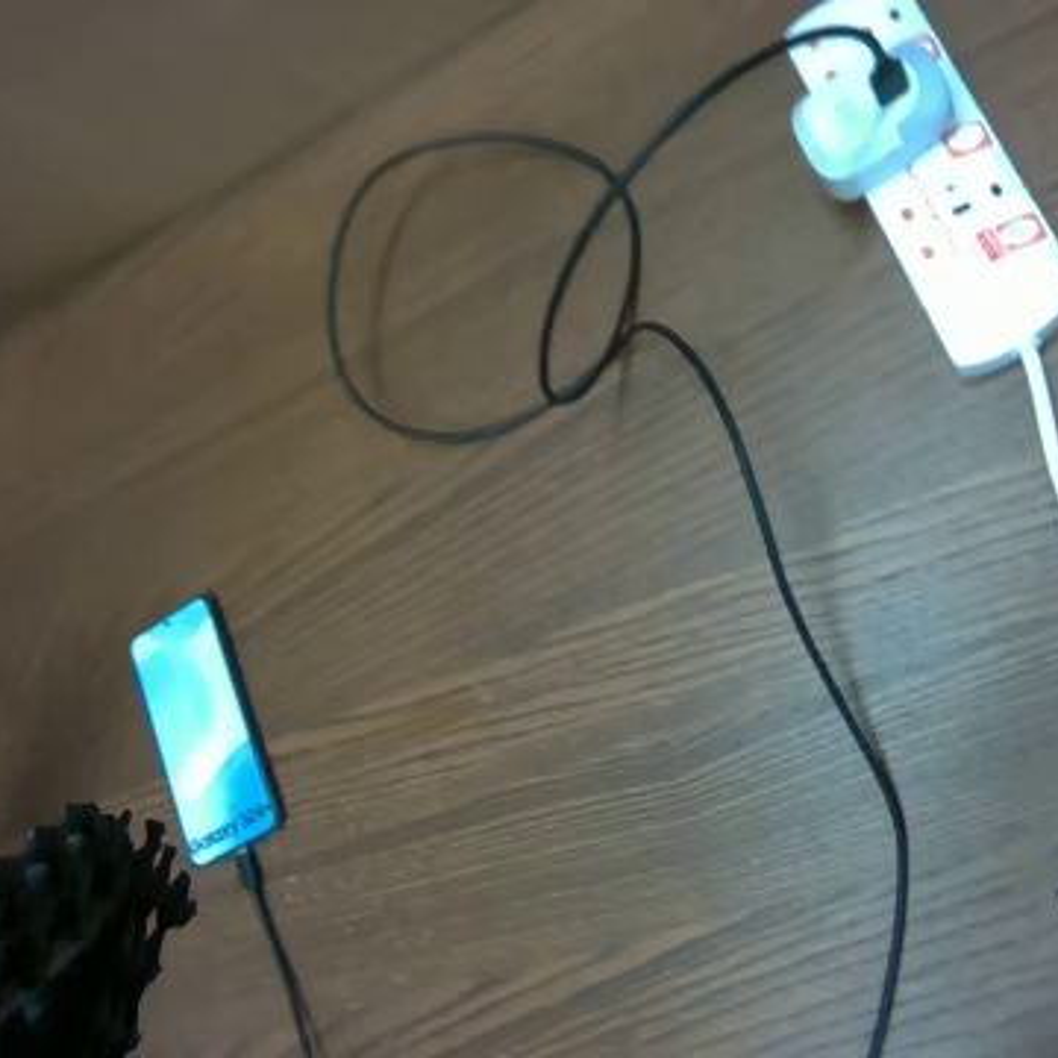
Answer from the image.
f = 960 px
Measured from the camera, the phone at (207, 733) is 595 millimeters away.
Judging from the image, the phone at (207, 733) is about 154 millimeters long.
